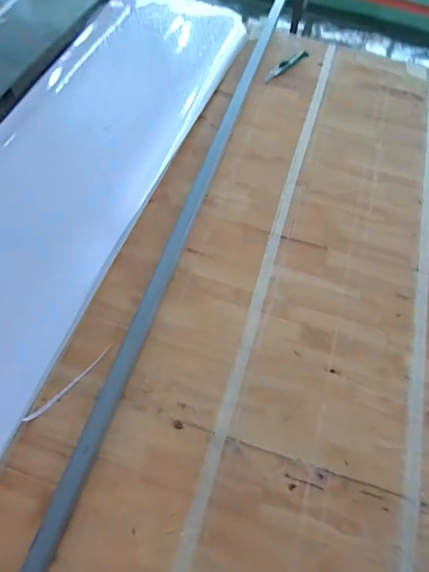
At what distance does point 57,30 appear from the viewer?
1.09 m

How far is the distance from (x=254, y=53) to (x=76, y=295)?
0.88 metres

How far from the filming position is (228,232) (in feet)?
2.84

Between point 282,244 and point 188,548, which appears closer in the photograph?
point 188,548

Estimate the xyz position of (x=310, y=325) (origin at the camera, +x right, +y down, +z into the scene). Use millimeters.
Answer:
(190, 76, 773)

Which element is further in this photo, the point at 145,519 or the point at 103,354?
the point at 103,354

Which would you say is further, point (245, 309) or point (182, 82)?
point (182, 82)

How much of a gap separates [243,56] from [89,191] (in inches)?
27.09

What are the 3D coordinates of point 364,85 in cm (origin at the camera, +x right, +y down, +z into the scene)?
(44.7, -59.8, 114.3)

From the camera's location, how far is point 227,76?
1.15 m

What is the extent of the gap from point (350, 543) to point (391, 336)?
0.36 m

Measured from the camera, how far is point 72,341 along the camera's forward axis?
720 millimetres

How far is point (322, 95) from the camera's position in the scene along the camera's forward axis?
3.604 feet

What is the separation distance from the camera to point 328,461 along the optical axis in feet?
2.16

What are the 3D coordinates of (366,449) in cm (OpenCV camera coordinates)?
(25.8, 27.5, 66.5)

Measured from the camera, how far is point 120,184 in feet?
3.06

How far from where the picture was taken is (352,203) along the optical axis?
0.92 metres

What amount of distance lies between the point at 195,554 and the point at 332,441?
27.5cm

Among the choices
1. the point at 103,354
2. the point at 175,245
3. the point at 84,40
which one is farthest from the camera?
the point at 84,40

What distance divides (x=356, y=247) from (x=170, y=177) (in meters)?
0.46

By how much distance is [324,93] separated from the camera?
43.35 inches

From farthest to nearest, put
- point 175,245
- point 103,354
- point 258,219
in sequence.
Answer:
1. point 258,219
2. point 175,245
3. point 103,354

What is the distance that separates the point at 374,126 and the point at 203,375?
85.0 centimetres
